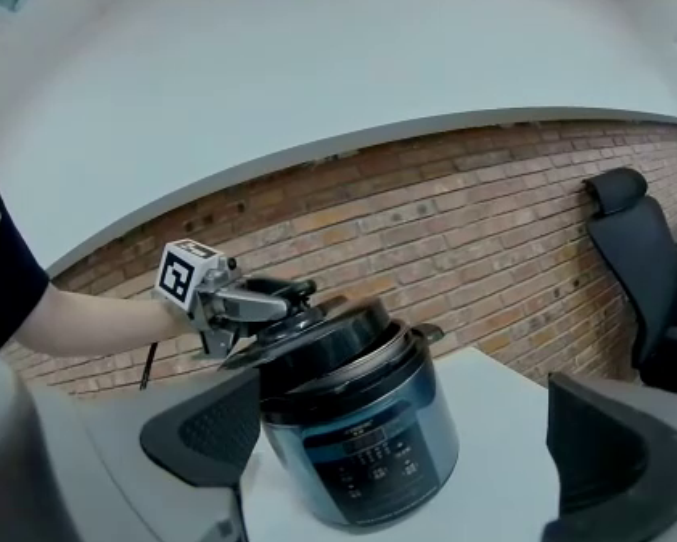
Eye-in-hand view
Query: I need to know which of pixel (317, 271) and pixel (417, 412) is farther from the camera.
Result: Pixel (317, 271)
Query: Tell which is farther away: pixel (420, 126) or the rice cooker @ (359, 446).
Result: Pixel (420, 126)
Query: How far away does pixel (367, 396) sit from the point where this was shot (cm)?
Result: Around 21.9 cm
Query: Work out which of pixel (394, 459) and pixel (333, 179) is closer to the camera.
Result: Pixel (394, 459)
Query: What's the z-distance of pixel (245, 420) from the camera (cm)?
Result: Around 7.6 cm
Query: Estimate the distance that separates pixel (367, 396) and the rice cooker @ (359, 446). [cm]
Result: Around 4.8 cm
